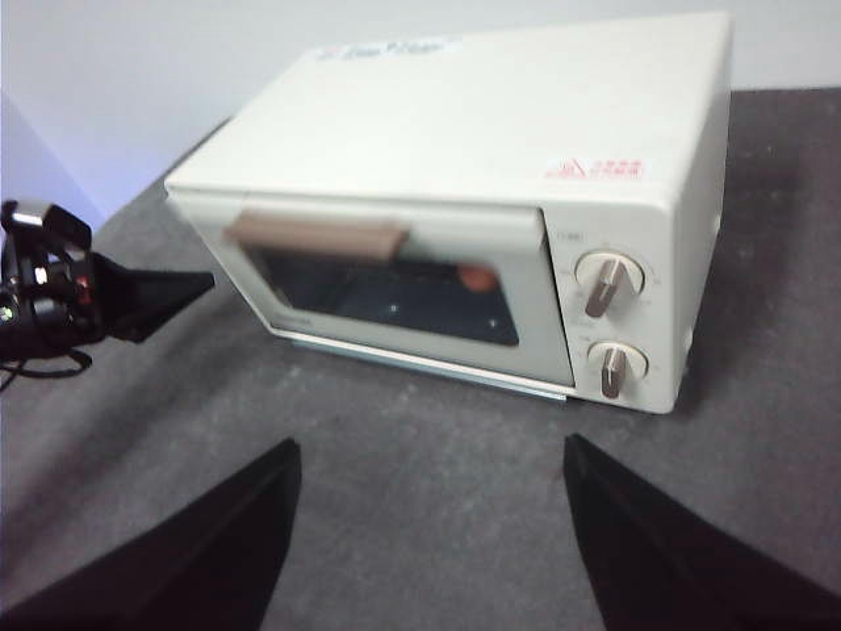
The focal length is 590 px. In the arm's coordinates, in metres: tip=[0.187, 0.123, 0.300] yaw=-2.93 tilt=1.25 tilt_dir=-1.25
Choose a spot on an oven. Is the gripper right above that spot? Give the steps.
Oven: at (461, 199)
Spot straight below the gripper: below the image
Gap right in the image ≈ -0.003 m
Gap up in the image ≈ 0.213 m
Image right, in the arm's axes = (cos(yaw), sin(yaw)) = (cos(-2.93), sin(-2.93)) = (-0.978, -0.210)
Image up, in the arm's axes = (-sin(yaw), cos(yaw)) = (0.210, -0.978)
Move = gap right × image right + gap up × image up = -0.003 × (-0.978, -0.210) + 0.213 × (0.210, -0.978) = (0.048, -0.208) m
Target = tip + move = (0.187, 0.123) + (0.048, -0.208) = (0.235, -0.085) m
Distance to move = √(0.048² + (-0.208)²) = 0.213 m
Lined up (within 0.02 m)? 0.213 ≥ 0.02, so no
